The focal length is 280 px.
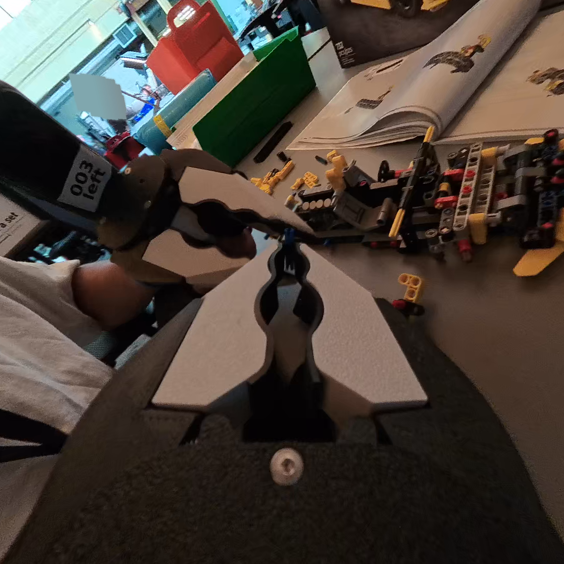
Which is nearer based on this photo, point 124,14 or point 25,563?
point 25,563

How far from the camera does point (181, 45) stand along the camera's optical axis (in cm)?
113.3

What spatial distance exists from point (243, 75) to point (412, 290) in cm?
72.1

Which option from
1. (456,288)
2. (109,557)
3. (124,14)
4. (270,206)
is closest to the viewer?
(109,557)

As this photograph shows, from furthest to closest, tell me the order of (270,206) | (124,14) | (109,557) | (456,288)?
1. (124,14)
2. (456,288)
3. (270,206)
4. (109,557)

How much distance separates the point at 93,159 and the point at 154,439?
0.197 metres

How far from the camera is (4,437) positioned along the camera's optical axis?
20.2 cm

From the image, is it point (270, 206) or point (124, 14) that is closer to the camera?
point (270, 206)

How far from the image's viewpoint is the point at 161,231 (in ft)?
0.633

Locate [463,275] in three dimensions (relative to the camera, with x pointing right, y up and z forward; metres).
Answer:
(0.120, 0.005, 0.176)

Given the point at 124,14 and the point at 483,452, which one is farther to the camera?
the point at 124,14

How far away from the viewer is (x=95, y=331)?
38.0 centimetres

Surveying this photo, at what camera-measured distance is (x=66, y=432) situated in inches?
9.35

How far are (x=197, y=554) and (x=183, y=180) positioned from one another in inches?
7.35

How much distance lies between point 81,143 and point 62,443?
221 millimetres

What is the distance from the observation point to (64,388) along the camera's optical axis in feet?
0.880

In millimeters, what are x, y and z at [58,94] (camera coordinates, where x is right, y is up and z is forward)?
(-3607, 3062, 4611)

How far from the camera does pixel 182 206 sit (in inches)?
7.81

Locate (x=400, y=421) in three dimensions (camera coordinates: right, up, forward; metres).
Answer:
(0.026, -0.030, 0.060)

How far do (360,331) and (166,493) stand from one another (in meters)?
0.058

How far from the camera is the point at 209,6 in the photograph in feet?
3.765

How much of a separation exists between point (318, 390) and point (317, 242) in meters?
0.213

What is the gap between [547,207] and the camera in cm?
14.6
